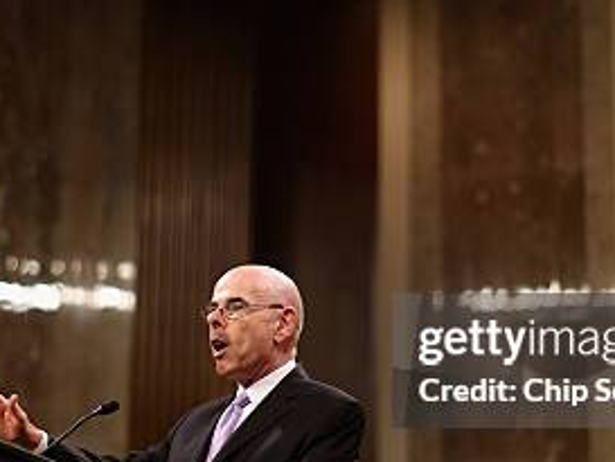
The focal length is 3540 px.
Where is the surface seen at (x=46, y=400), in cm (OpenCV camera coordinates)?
(-106, 69, 1440)

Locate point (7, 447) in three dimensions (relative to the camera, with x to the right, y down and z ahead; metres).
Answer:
(-0.49, 0.35, 5.77)

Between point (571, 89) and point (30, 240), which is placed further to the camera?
point (571, 89)

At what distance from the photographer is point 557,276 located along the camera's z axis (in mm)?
17216

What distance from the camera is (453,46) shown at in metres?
17.9

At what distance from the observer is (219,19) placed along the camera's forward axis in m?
15.2

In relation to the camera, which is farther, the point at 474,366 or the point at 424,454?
the point at 424,454

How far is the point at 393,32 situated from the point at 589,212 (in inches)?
57.1

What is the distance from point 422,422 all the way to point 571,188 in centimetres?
427

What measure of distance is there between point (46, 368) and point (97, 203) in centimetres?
83

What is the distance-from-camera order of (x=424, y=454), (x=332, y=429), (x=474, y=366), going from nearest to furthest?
(x=332, y=429)
(x=474, y=366)
(x=424, y=454)

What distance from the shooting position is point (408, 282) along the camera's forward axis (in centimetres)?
1730

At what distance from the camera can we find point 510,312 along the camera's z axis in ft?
44.5

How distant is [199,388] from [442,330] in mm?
1493

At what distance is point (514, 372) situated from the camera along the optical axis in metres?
13.0

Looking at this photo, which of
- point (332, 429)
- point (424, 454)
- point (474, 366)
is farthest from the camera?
point (424, 454)

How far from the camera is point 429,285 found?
17300mm

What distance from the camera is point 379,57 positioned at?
17793 mm

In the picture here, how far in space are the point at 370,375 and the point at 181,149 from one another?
246 centimetres

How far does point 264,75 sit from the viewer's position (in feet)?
58.2

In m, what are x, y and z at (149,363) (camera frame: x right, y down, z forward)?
(-0.65, 0.54, 14.48)

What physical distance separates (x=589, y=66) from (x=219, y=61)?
9.70ft

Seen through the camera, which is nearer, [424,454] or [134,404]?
[134,404]
